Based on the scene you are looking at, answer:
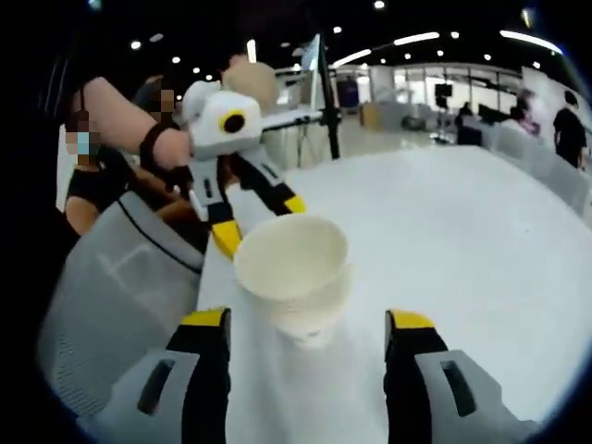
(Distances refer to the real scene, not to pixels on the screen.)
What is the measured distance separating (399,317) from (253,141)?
21.7 cm

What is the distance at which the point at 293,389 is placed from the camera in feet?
0.412

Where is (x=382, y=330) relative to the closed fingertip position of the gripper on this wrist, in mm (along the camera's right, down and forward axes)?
(63, 47, 34)

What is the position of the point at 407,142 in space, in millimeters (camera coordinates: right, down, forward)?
(2175, -1780, 3570)

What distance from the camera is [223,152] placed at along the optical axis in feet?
0.637

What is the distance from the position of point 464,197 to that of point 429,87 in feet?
17.514

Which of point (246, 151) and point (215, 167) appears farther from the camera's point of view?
point (246, 151)

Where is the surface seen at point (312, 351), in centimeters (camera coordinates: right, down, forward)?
(0.5, 11.7, 15.6)

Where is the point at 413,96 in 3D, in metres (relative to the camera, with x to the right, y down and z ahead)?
(2.760, -3.313, 3.683)

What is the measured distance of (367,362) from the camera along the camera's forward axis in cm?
13.9

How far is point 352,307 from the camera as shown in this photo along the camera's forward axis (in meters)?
0.190

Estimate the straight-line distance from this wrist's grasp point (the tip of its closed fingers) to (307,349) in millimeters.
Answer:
69

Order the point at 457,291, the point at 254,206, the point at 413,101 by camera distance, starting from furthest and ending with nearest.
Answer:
the point at 413,101, the point at 254,206, the point at 457,291

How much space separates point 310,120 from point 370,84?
516.0 cm

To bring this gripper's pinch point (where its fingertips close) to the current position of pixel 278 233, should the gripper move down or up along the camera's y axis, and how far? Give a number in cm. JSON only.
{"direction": "up", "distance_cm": 5.0}

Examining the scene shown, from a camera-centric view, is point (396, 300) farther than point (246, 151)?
No

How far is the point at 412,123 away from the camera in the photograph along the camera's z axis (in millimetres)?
4080

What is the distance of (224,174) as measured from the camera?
0.219 metres

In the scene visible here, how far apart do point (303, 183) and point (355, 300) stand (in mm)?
322

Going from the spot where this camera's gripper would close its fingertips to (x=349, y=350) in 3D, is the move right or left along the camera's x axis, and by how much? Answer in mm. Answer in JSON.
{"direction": "right", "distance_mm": 28}

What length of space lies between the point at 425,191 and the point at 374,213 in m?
0.153

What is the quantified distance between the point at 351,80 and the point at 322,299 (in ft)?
18.844

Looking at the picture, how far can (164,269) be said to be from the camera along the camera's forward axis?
0.214 meters

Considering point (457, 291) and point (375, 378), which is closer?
point (375, 378)

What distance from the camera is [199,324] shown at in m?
0.077

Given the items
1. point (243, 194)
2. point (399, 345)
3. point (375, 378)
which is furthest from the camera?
point (243, 194)

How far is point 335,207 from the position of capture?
13.88 inches
